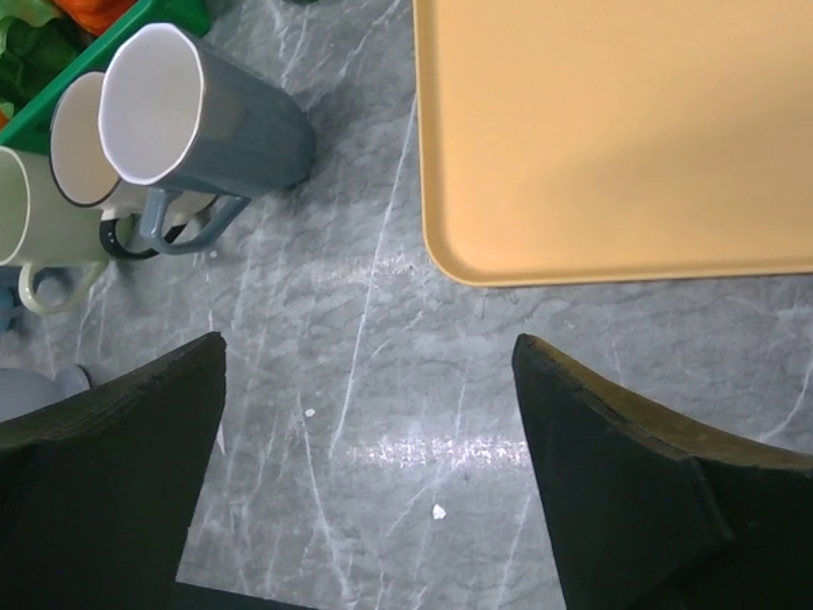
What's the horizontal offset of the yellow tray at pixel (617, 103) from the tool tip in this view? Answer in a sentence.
Measured sideways from the fingers, the position of the yellow tray at pixel (617, 103) is 12.2 cm to the right.

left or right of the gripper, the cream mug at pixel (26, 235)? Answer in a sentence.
The cream mug at pixel (26, 235) lies to the gripper's left.

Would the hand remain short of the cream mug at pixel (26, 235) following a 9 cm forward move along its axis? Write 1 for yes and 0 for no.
1

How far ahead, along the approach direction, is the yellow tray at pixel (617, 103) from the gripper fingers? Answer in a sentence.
The gripper's remaining advance to be level with the yellow tray at pixel (617, 103) is 16.5 cm.

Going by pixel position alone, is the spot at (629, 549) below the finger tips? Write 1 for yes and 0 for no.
1.

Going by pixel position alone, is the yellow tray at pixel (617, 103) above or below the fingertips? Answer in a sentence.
In the picture, the yellow tray at pixel (617, 103) is above the fingertips.

